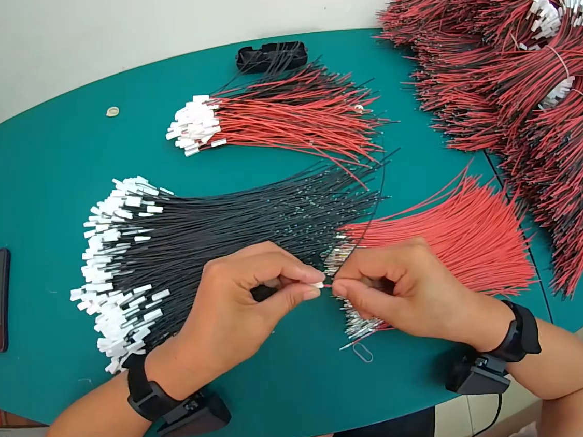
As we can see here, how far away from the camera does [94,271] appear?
0.988 feet

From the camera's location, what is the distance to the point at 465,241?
308 mm

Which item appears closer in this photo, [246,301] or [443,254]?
[246,301]

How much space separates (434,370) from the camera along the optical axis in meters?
0.270

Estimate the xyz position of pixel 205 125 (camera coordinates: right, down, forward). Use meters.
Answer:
(-0.101, -0.109, 0.355)

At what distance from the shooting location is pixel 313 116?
390 mm

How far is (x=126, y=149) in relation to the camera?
40.0cm

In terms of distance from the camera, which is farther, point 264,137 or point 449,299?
point 264,137

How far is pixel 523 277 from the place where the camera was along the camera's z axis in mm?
292

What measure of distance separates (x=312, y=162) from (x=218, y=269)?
0.692 ft

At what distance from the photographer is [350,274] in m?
0.237

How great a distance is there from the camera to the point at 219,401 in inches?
9.46

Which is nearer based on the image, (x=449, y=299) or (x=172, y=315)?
(x=449, y=299)

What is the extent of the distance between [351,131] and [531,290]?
11.94 inches

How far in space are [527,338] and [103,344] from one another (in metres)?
0.392

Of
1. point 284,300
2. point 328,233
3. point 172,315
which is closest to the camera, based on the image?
point 284,300

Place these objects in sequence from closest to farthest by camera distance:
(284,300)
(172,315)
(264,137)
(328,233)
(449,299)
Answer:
(449,299) < (284,300) < (172,315) < (328,233) < (264,137)

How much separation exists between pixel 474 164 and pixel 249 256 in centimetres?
32.2

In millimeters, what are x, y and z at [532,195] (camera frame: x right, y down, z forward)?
(317, -27, 331)

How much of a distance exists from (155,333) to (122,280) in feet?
0.218

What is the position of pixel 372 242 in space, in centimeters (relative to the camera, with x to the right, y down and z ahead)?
(8.4, 2.6, 32.2)

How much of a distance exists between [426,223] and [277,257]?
187 millimetres

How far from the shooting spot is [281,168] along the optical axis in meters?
0.381
